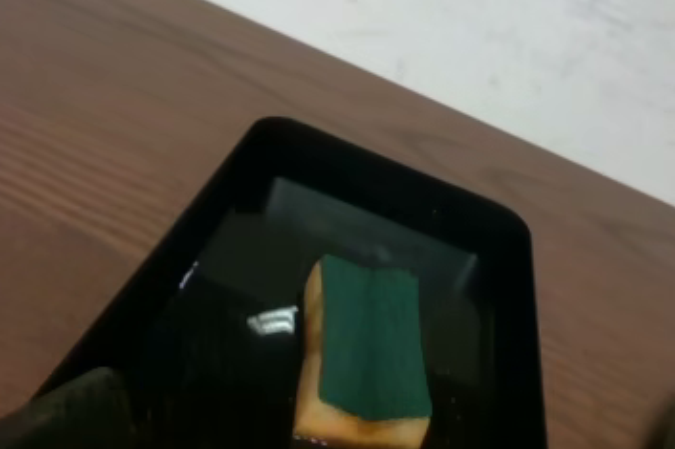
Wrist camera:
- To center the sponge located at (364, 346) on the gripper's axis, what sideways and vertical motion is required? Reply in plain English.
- In the gripper's own frame, pointing the fingers straight at the sponge located at (364, 346) calls for a shift of 2.6 cm to the left and 11.6 cm down.
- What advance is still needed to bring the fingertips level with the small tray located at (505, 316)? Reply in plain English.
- It's 22.6 cm.
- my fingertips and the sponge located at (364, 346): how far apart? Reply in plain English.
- The fingertips are 19.0 cm from the sponge located at (364, 346).
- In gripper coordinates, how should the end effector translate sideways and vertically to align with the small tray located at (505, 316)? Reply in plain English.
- The in-plane displacement from the gripper axis to the small tray located at (505, 316) amounts to 4.9 cm to the right and 15.9 cm down.
